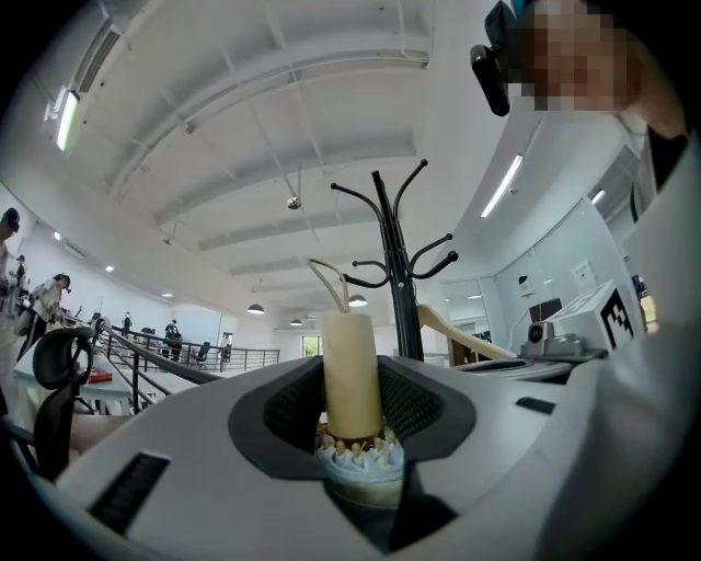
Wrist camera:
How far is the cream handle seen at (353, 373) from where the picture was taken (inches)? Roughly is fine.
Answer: 4
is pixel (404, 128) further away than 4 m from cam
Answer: no
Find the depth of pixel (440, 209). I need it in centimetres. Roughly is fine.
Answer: 163
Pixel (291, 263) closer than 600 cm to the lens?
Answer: yes
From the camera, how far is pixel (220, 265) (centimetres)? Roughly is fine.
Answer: 424
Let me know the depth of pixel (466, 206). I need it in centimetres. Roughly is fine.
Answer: 115
